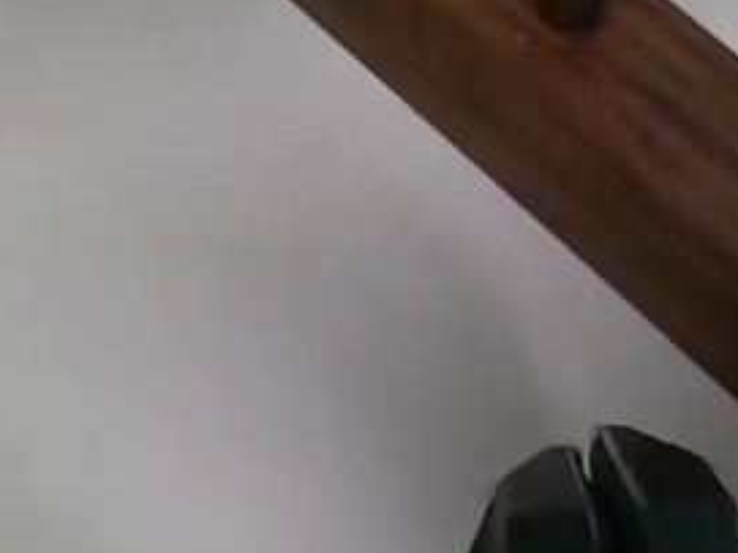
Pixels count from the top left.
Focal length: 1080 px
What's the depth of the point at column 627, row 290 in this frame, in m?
0.141

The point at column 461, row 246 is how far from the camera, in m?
0.146

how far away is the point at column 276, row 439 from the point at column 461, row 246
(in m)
0.038

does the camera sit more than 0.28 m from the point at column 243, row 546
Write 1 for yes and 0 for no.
0

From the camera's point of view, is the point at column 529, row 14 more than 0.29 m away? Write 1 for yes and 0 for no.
0

